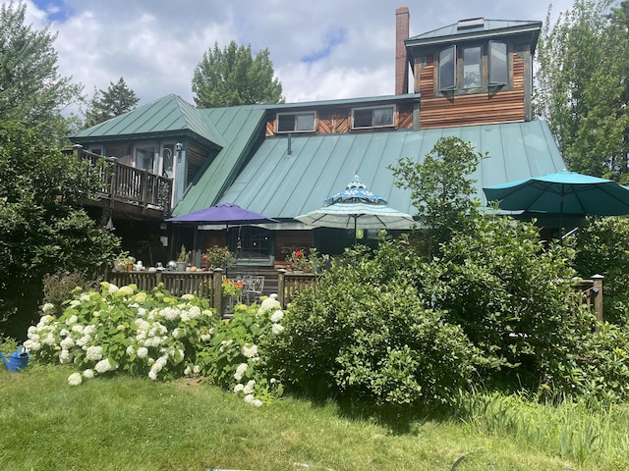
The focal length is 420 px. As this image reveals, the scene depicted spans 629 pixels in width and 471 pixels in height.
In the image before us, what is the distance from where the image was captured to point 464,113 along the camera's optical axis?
1461cm

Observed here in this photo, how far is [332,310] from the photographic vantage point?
412cm

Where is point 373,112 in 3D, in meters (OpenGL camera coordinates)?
(2.22, 4.60, -15.77)

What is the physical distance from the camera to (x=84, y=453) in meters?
3.12

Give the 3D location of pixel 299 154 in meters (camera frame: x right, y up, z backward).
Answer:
(-0.54, 2.88, -15.04)

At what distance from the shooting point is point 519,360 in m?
4.66

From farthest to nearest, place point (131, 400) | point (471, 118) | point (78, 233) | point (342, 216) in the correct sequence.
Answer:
point (471, 118), point (342, 216), point (78, 233), point (131, 400)

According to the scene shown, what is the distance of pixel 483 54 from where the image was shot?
14422 mm

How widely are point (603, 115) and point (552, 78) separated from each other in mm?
3071

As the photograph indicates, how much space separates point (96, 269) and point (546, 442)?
23.4 feet

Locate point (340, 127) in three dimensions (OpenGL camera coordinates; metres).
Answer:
(0.99, 4.12, -16.05)

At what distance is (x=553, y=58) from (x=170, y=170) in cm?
1989

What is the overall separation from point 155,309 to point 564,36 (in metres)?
24.2

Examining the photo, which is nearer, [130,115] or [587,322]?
[587,322]

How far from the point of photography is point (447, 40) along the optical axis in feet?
47.9

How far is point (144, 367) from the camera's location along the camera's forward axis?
4.93m

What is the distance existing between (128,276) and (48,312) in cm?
163

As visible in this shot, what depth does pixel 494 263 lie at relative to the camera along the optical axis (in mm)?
4371

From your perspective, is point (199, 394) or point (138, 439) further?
point (199, 394)

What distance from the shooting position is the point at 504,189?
25.1 ft

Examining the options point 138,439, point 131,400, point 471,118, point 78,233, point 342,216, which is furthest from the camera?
point 471,118

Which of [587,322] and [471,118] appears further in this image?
[471,118]

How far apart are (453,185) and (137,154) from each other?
473 inches
